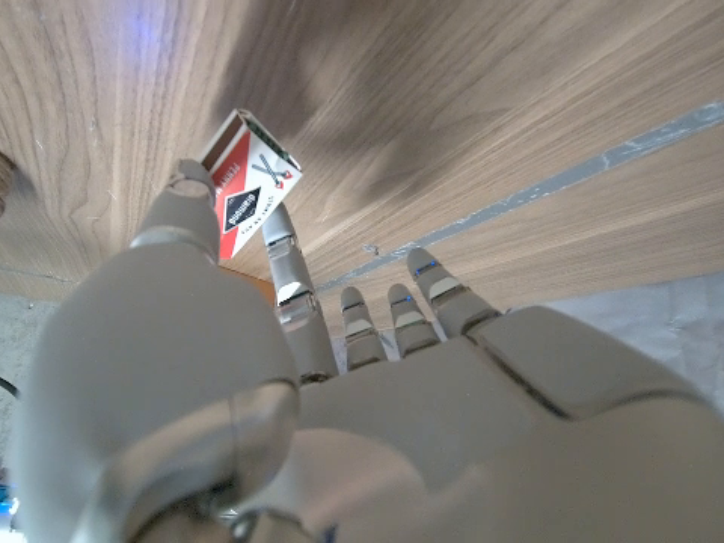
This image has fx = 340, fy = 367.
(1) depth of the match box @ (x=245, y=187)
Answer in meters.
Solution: 0.128m
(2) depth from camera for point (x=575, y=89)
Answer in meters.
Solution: 0.172m
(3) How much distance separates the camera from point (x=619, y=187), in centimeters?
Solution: 24.5cm
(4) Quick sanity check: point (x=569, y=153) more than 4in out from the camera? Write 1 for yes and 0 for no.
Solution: 1
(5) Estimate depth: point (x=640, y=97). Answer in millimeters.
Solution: 178mm
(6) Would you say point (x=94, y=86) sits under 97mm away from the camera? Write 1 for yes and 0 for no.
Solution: 0
